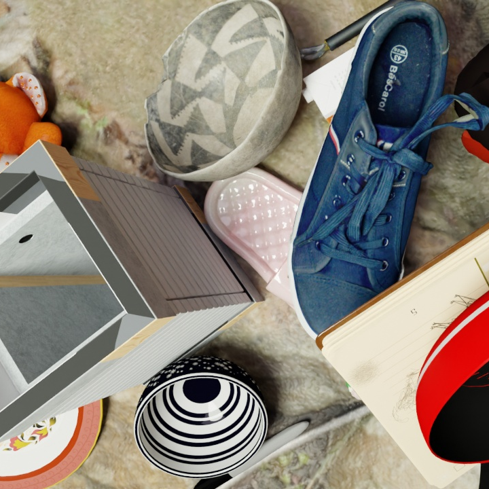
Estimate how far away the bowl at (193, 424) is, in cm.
59.2
